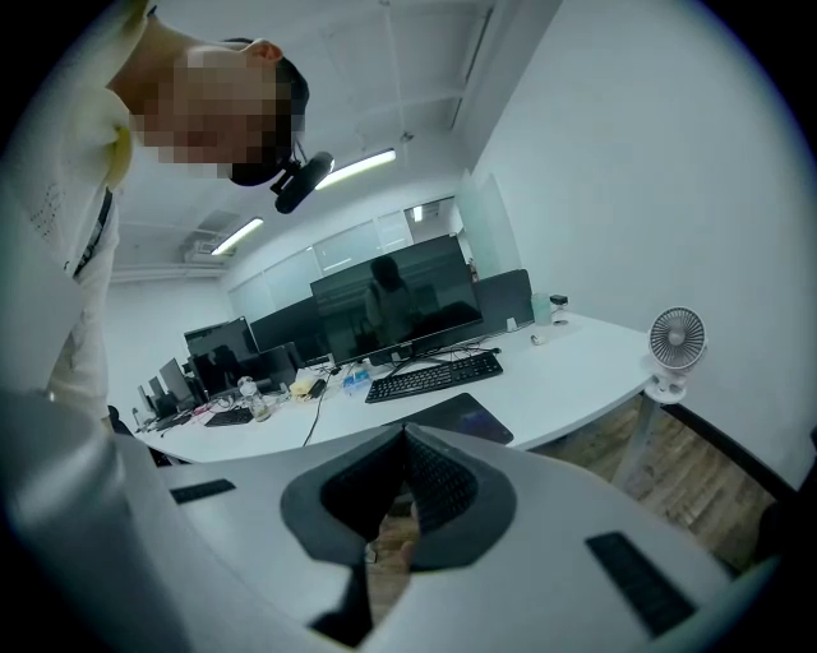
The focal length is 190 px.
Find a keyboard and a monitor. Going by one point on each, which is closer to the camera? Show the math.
Keyboard: at (434, 376), depth ≈ 59.8 cm
Monitor: at (396, 300), depth ≈ 71.1 cm
Compare the depths: 59.8 < 71.1
Answer: keyboard
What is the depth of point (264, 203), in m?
2.71
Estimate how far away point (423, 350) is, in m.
0.83
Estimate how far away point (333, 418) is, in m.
0.57
